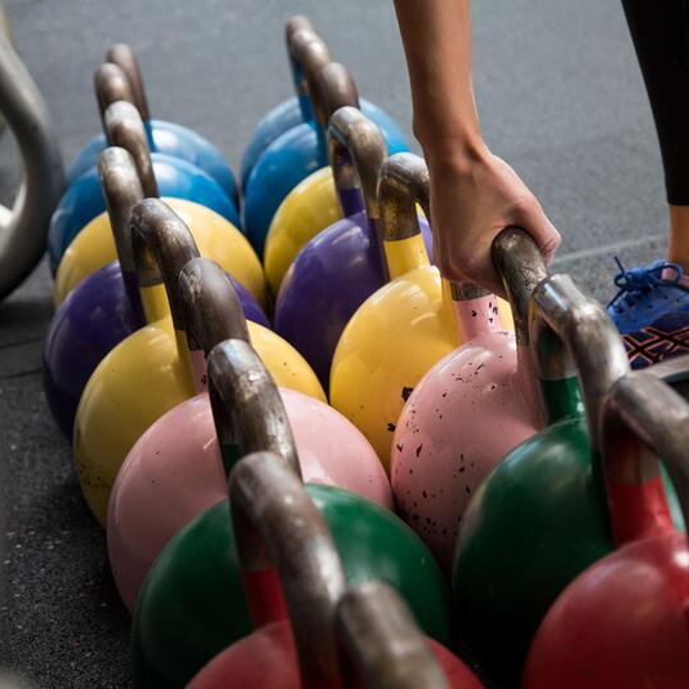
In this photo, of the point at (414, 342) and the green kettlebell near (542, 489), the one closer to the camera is the green kettlebell near (542, 489).
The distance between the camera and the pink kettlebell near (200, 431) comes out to 1.54 m.
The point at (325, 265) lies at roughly 1.85 m from the camera.
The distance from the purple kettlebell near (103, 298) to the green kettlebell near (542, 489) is 0.62 m.
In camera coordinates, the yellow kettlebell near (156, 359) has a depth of 1.68 m.
